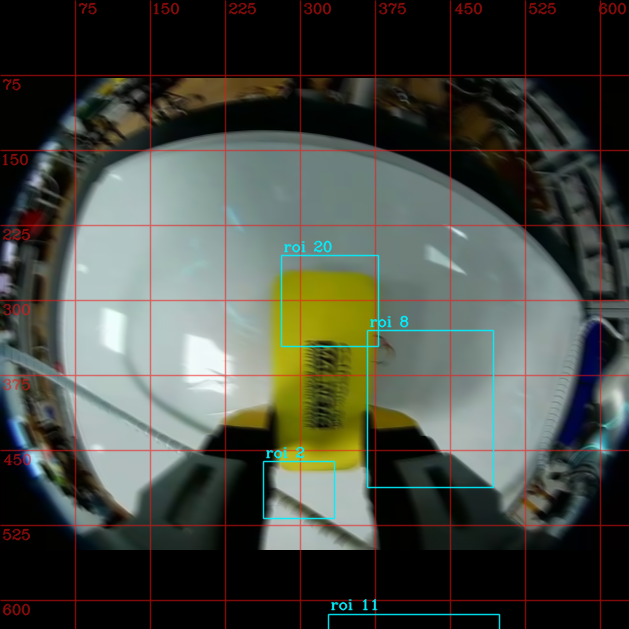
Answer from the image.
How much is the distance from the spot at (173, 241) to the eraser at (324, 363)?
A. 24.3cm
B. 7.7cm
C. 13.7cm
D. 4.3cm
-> C
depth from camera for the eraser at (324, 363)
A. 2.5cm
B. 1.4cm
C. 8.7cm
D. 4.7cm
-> C
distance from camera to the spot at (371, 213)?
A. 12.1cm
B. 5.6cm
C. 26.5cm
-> A
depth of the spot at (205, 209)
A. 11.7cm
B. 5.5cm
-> A
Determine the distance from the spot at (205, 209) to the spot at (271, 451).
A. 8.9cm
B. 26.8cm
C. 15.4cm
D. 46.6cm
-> C
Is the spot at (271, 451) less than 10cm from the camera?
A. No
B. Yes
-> B
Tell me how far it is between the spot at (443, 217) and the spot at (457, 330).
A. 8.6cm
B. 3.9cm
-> A
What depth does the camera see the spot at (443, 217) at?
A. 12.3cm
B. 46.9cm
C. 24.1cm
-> A
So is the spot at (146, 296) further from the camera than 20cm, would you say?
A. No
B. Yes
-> A
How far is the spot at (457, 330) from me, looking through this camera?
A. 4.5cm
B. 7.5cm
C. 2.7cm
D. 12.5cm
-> D
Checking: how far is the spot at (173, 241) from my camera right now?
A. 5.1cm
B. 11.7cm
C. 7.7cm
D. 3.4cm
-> B
